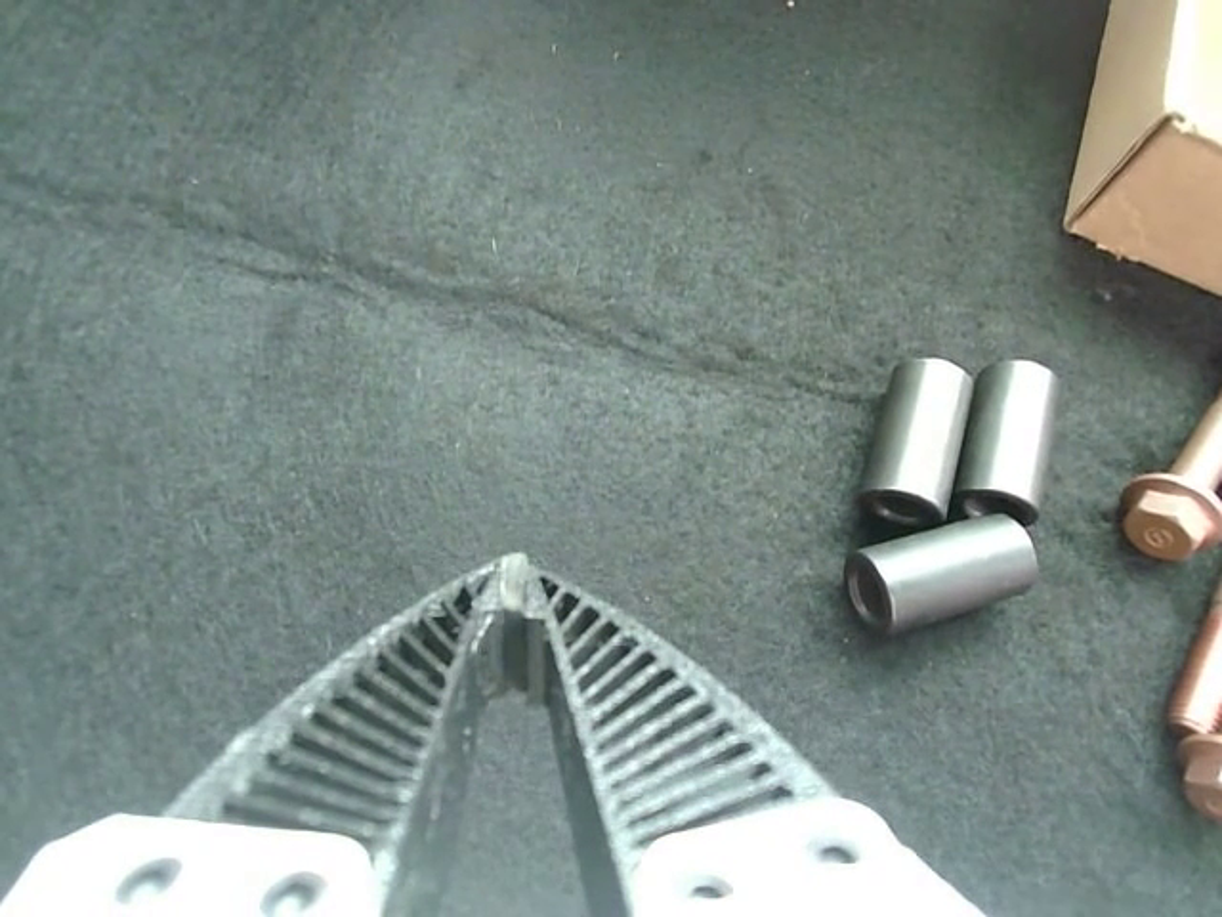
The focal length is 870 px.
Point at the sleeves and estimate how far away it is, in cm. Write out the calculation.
Location: (949, 574)
Endpoints: (848, 599), (1032, 548)
Apparent span = √((1032 - 848)² + (599 - 548)²) = 191 px
True span ≈ 3.8 cm
Distance = focal length · true span / apparent span = 870 · 3.8 / 191 = 17.3 cm
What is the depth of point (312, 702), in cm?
9.8
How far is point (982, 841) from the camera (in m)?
0.169
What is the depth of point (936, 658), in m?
0.182
